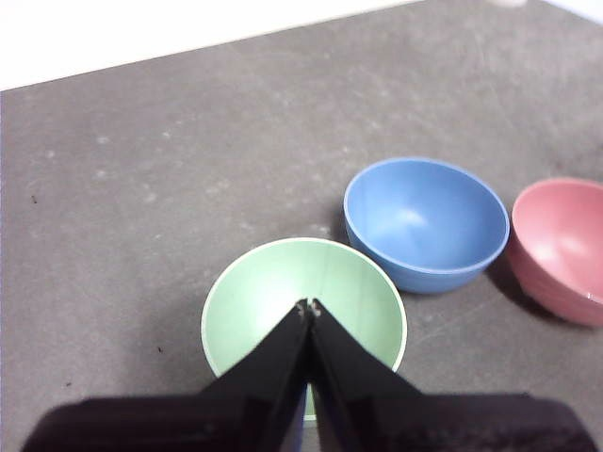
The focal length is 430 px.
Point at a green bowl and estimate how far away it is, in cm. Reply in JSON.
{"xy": [273, 287], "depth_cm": 37.7}
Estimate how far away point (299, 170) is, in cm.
53.8
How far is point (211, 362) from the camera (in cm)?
29.1
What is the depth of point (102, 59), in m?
0.69
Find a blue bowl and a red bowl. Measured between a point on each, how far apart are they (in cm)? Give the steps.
Blue bowl: at (426, 224), depth ≈ 45.9 cm
Red bowl: at (562, 247), depth ≈ 45.5 cm
Offset in the image plane ≈ 14.5 cm
Depth offset = 45.9 - 45.5 = 0.4 cm
Distance = sqrt(offset in the image plane^2 + depth offset^2) = sqrt(14.5^2 + 0.4^2) = 14.5 cm
